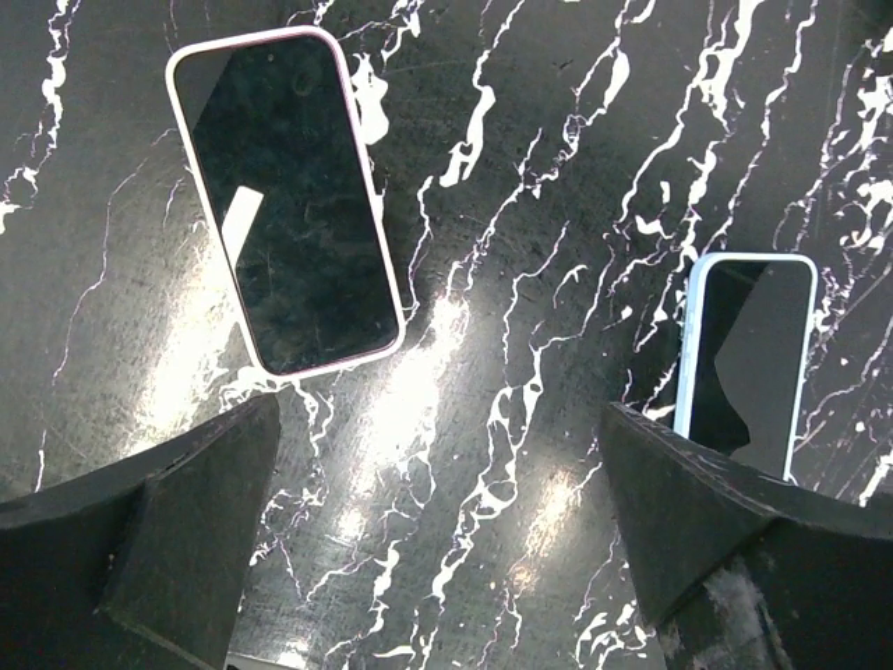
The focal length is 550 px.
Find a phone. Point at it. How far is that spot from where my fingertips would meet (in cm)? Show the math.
Where the fingertips would meet: pixel (441, 410), depth ~ 14.9 cm
Phone: pixel (261, 101), depth ~ 23.5 cm
Ahead = object depth - fingertip depth = 23.5 - 14.9 = 8.6 cm
Right of the fingertips ~ -7.9 cm
Down from the fingertips ~ -12.3 cm
Straight-line distance = sqrt(ahead**2 + right**2 + down**2) = sqrt(8.6**2 + (-7.9)**2 + (-12.3)**2) = 17.0 cm
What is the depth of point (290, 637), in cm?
29.9
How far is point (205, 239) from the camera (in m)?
0.25
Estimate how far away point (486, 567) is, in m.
0.31
